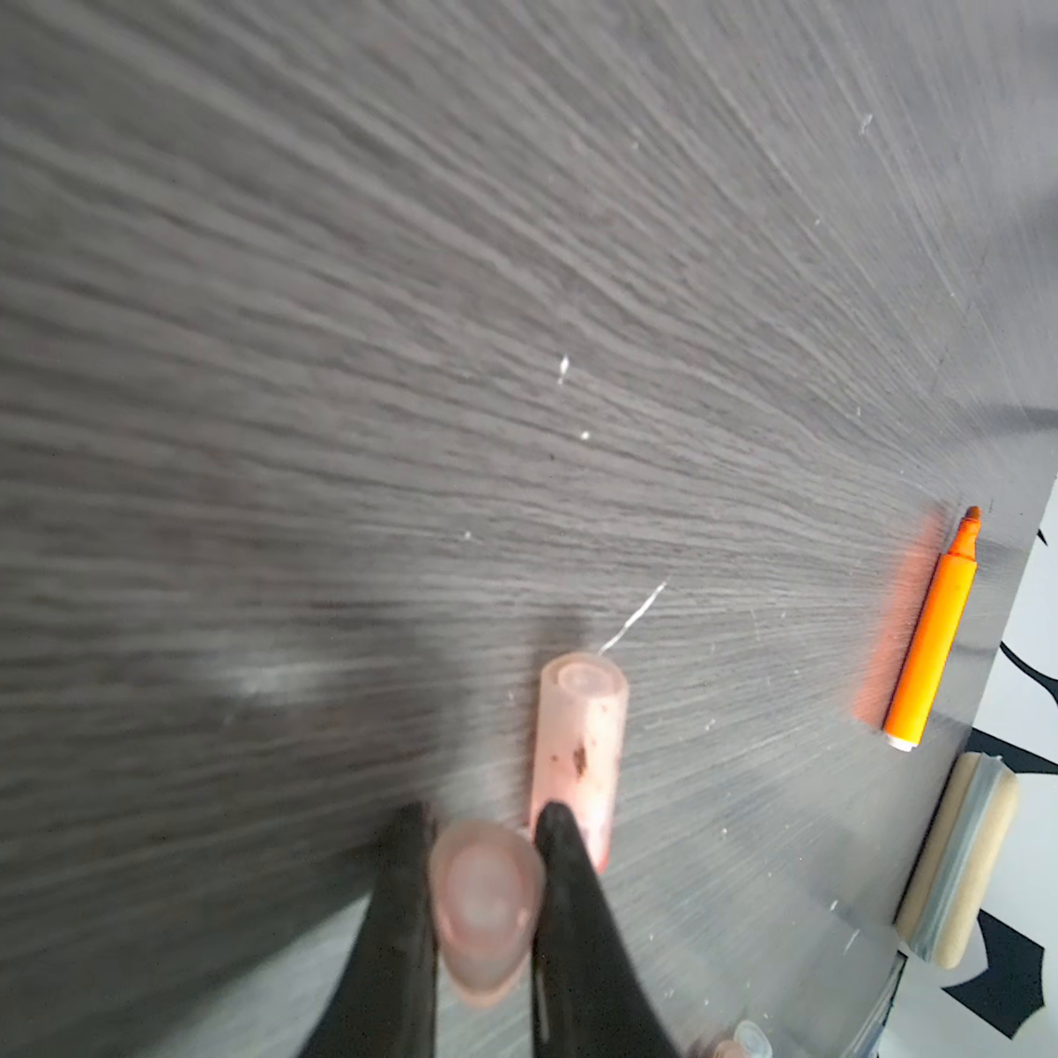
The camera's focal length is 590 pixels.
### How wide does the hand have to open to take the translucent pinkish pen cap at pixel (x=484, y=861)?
Approx. 1.2 cm.

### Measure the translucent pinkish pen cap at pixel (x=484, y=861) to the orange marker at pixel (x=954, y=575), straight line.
Approx. 32.2 cm.

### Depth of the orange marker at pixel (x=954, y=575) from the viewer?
Approx. 29.7 cm.

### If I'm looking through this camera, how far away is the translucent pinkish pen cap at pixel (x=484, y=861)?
Approx. 7.9 cm.

